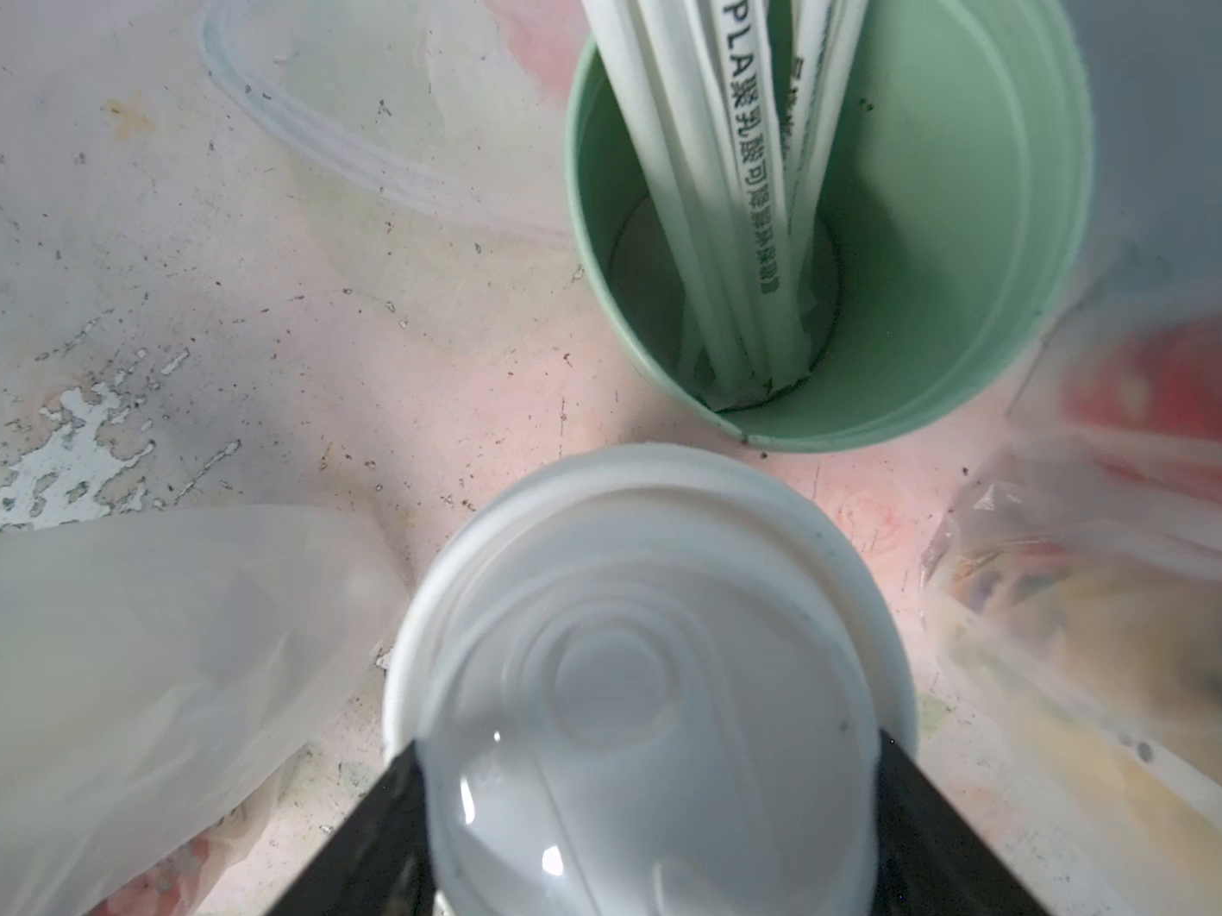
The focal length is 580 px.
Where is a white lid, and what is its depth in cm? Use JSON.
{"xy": [647, 605], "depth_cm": 8.4}
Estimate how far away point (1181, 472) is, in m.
0.20
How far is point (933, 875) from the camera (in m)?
0.07
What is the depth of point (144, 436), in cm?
28.1
